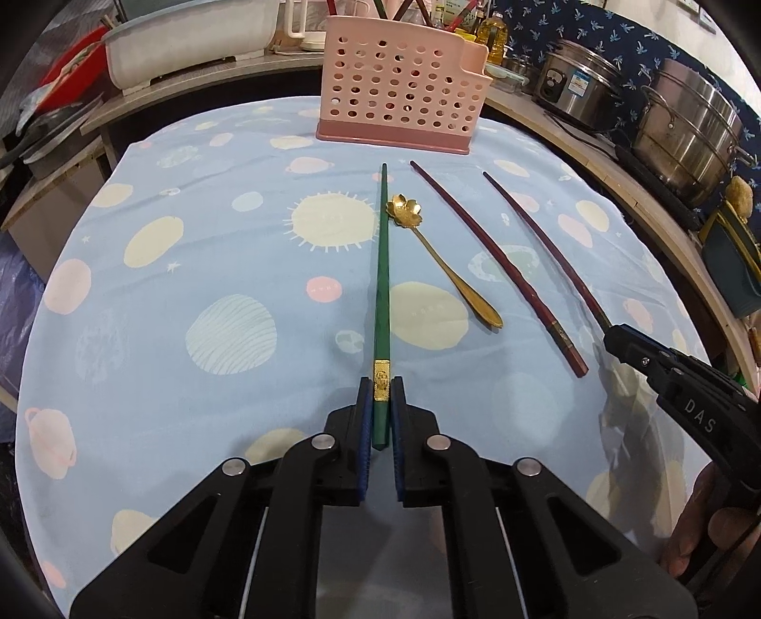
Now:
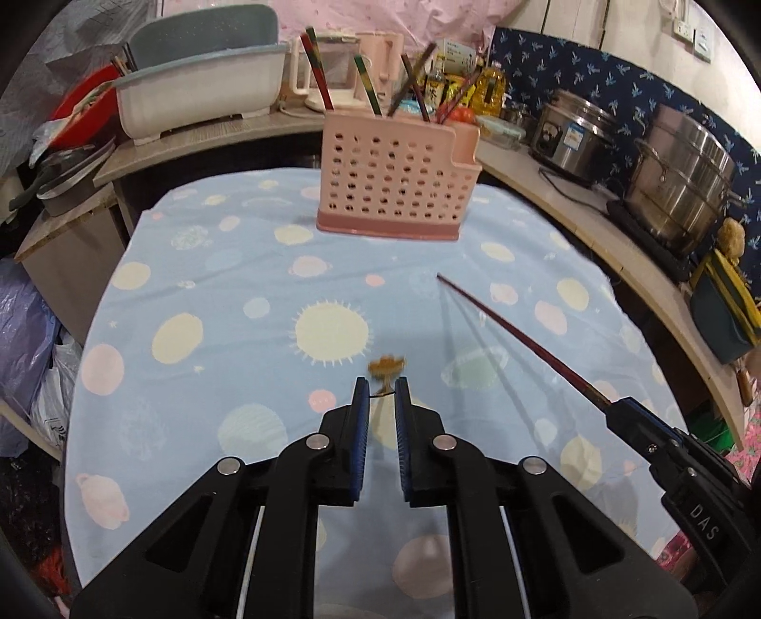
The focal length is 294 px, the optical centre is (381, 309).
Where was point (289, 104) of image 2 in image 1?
[284, 47]
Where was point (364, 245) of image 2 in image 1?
[369, 150]
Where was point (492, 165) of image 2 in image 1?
[497, 101]
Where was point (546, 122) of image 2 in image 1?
[549, 69]
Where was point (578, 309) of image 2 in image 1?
[599, 229]
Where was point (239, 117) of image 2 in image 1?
[232, 59]
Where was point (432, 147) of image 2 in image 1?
[441, 52]
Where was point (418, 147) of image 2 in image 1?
[427, 51]
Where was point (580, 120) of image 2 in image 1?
[585, 68]
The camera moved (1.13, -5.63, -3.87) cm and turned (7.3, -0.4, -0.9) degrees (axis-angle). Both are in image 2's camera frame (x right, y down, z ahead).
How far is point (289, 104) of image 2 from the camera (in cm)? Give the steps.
Same point in image 1: (284, 47)
Lens distortion: too large to triangulate
Depth by eye ≈ 60.0 cm
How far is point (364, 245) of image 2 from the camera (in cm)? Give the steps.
Same point in image 1: (369, 150)
Lens distortion: too large to triangulate
Depth by eye ≈ 32.9 cm
